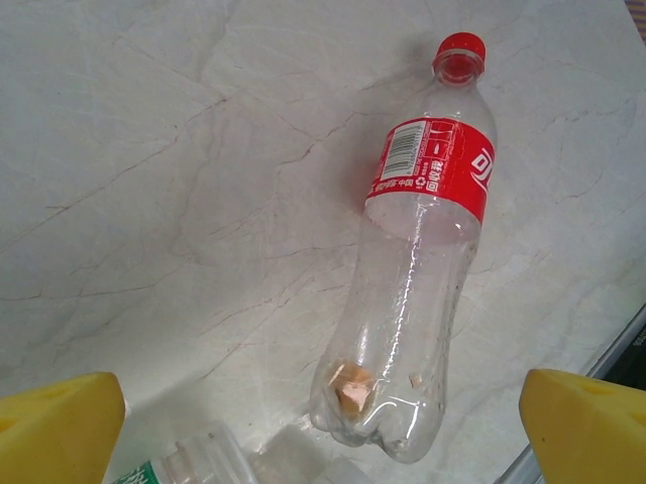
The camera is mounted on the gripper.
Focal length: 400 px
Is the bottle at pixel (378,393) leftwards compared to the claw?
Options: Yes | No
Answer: No
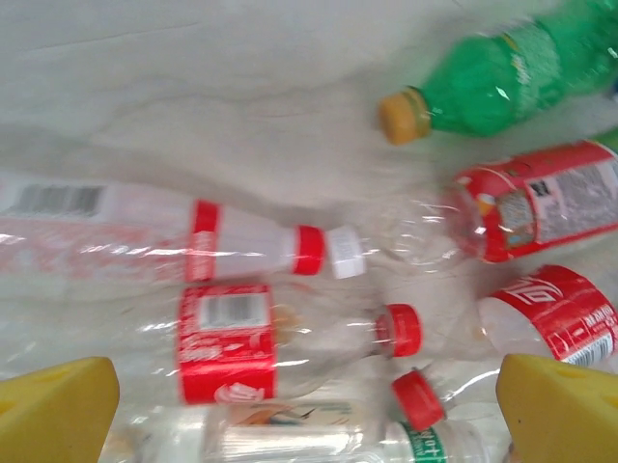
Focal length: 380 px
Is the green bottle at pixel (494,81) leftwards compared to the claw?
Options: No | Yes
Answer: No
